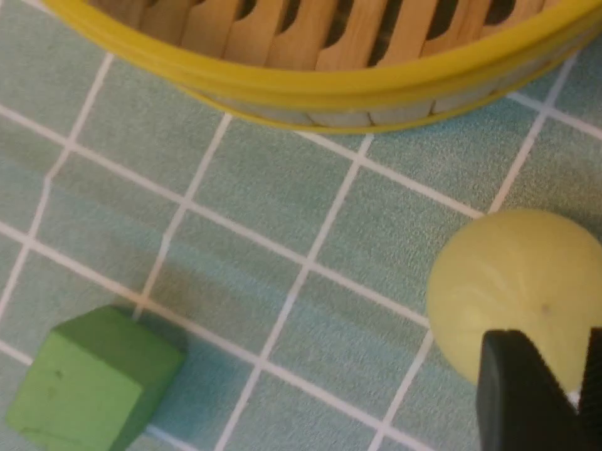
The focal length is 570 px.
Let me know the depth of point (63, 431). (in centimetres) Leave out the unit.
17.9

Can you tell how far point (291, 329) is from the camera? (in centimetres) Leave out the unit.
19.5

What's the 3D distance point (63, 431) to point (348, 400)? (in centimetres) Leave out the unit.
9.0

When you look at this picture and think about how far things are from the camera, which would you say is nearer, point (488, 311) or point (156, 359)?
point (488, 311)

